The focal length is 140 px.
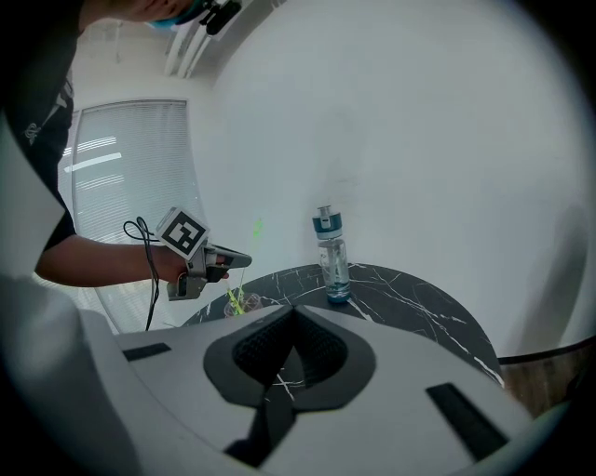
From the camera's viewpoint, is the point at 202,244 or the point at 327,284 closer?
the point at 202,244

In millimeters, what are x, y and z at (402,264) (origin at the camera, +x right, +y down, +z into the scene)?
(464, 122, 525)

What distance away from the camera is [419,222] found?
1.457 ft

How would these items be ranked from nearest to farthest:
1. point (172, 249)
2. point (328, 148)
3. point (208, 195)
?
point (172, 249)
point (328, 148)
point (208, 195)

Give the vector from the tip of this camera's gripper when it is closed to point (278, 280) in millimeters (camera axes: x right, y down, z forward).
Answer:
(-70, 131, 466)

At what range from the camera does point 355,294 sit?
38.3cm

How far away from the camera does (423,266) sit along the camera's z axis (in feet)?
1.539

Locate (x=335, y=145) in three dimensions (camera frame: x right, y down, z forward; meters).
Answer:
(0.172, -0.407, 0.548)

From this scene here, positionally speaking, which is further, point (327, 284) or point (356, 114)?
point (356, 114)

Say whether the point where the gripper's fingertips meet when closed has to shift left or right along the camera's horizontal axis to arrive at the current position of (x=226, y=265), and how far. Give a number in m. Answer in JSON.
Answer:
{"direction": "left", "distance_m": 0.137}

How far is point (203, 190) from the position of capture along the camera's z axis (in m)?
1.102

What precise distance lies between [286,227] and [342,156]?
475 millimetres

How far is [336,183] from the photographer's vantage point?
0.601 meters

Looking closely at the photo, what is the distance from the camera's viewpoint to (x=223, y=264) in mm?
263

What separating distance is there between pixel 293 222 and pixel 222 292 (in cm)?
109.3

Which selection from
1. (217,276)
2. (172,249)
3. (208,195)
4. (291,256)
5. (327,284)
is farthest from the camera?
(208,195)

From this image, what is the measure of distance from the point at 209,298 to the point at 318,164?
1.446m

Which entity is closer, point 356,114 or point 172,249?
point 172,249

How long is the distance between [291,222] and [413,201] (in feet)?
1.933

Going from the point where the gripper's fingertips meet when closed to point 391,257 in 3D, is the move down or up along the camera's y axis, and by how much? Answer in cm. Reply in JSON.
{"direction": "down", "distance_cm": 4.1}

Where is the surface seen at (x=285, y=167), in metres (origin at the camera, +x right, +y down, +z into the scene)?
(-0.063, -0.370, 0.705)

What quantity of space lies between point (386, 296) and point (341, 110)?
2.416 ft

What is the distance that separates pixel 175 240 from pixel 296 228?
0.631 metres

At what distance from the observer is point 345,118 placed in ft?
1.576

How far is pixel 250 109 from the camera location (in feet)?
2.263

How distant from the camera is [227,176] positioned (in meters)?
0.922

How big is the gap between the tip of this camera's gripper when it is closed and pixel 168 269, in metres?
0.241
